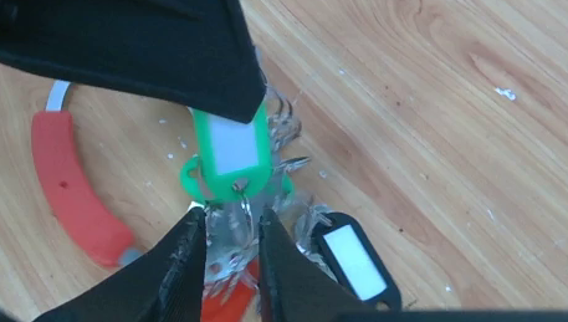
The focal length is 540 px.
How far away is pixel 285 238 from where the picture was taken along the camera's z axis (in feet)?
0.397

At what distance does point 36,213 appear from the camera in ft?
0.706

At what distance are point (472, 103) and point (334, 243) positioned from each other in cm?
10.3

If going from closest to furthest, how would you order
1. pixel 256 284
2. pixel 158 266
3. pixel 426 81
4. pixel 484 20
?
pixel 158 266, pixel 256 284, pixel 426 81, pixel 484 20

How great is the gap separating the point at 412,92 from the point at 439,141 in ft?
0.092

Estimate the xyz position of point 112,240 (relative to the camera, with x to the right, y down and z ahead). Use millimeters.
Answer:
(-68, 31, 207)

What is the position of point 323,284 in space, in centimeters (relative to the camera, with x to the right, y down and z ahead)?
(0.7, 2.1, 9.4)

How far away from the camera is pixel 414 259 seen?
0.737 feet

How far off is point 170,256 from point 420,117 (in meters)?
0.178

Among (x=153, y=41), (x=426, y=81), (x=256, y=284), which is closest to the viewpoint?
(x=153, y=41)

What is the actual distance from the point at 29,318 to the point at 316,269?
0.145 metres

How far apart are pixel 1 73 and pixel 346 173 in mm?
166

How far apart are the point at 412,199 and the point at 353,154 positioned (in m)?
0.032

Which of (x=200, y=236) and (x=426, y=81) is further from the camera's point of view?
(x=426, y=81)

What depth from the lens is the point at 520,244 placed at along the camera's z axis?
23.3 cm

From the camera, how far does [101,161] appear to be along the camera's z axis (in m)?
0.228

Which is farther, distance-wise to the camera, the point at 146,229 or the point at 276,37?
the point at 276,37

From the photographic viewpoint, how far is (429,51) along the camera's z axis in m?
0.275

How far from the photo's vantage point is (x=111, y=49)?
0.415 ft

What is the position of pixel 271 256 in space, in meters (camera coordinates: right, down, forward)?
(-0.003, 0.019, 0.107)

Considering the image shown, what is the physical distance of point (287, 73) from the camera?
0.851 feet

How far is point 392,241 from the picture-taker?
0.227 m
